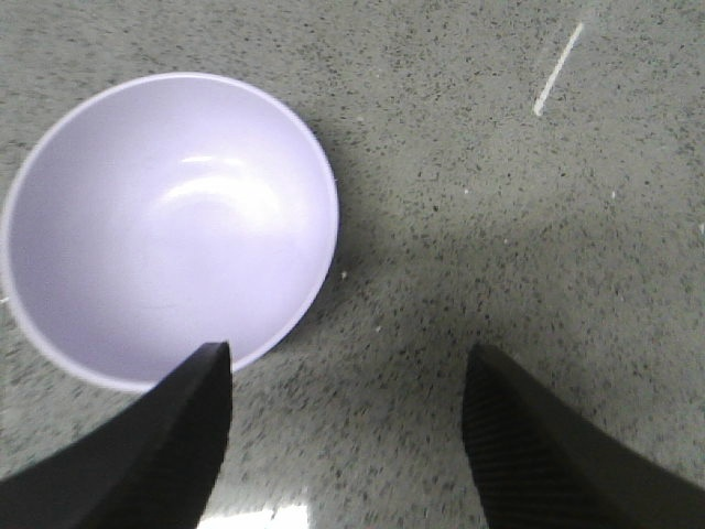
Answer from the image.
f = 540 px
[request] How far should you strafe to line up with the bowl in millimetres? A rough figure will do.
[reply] 88 to the left
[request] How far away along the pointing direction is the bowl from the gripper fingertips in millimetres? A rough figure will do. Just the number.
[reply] 158
